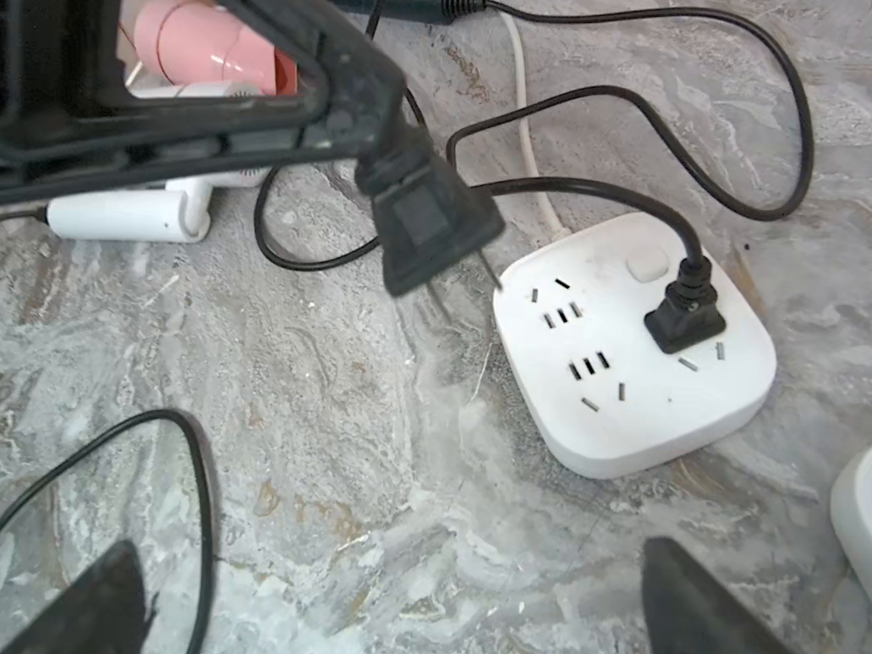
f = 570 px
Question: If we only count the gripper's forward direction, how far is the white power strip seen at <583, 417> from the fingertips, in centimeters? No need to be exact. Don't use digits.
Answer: twelve centimetres

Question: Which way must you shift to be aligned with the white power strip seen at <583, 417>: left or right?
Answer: right

